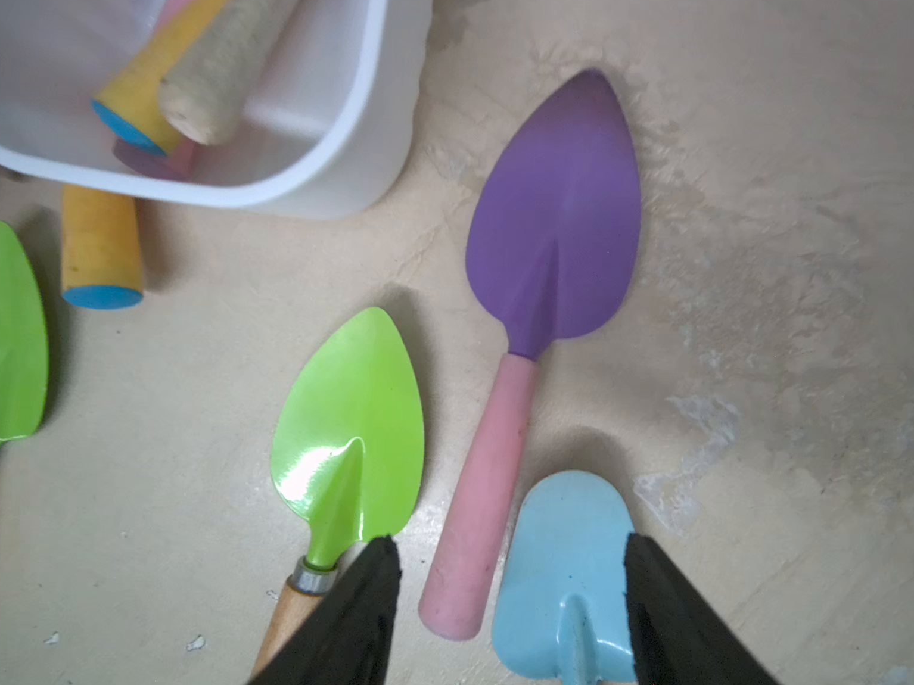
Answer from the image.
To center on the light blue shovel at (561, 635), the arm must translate right.
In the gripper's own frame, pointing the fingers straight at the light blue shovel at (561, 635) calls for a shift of 0.9 inches to the right and 4.3 inches down.
